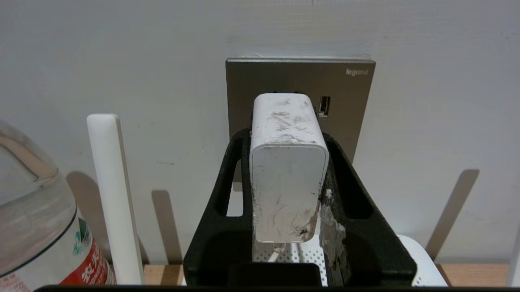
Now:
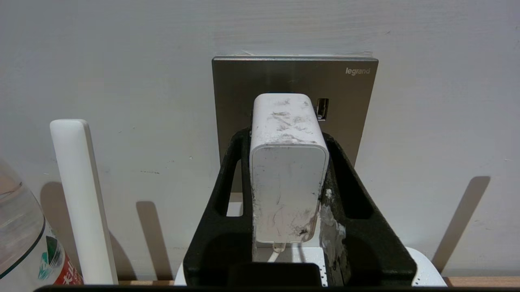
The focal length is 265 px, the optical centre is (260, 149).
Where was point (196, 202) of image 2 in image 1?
[206, 191]
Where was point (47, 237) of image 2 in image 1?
[79, 219]
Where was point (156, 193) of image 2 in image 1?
[170, 183]
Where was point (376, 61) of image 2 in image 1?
[373, 62]
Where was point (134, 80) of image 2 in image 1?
[154, 79]
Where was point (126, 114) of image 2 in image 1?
[145, 110]
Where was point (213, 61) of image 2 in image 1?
[227, 62]
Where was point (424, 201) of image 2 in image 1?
[418, 192]
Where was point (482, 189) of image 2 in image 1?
[472, 182]
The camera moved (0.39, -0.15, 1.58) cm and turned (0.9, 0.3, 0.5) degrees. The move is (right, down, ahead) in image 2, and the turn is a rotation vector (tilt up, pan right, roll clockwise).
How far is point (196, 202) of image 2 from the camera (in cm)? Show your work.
Same point in image 1: (206, 191)
Lens distortion: small
With the camera's turn undone = (206, 191) rotated by (-0.9, -0.3, -0.5) degrees = (205, 196)
Parallax in x = 205 − 196 = 9 px, too small to triangulate
Depth by eye ≈ 19.4 cm
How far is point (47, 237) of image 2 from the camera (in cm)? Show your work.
Same point in image 1: (79, 219)
Lens distortion: small
With the camera's turn undone = (79, 219) rotated by (-0.9, -0.3, -0.5) degrees = (77, 225)
Parallax in x = 77 − 47 = 30 px
Pixels from centre = 77 − 260 = -183 px
Depth = (focal length × move right − pixels from centre × move ahead) / parallax = (265 × 0.39 − (-183) × 1.58) / 30 = (103.35 − (-289.14)) / 30 = 392.49 / 30 = 13.1 cm
